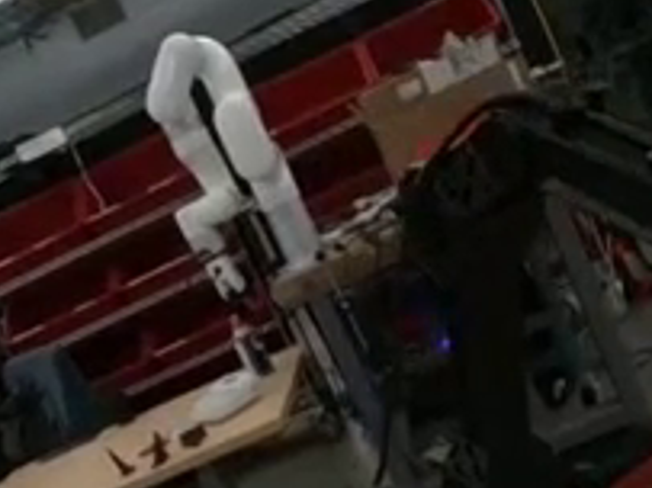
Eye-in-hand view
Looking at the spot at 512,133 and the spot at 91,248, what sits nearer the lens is the spot at 512,133.
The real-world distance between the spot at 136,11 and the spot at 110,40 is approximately nineteen centimetres.
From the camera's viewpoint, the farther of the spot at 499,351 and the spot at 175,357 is the spot at 175,357.
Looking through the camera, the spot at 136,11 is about five hundred eighteen centimetres away.
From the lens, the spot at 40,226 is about four hundred eighty-one centimetres away.
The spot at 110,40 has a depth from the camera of five hundred seventeen centimetres.
